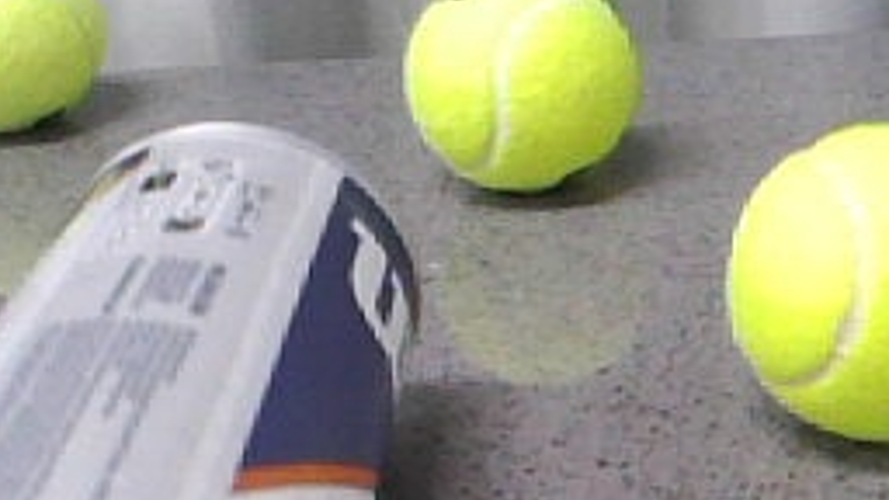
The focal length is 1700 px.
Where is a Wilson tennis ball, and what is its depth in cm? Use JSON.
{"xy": [519, 57], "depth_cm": 46.2}
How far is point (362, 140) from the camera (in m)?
0.561
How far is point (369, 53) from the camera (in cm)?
68.3
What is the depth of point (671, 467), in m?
0.355
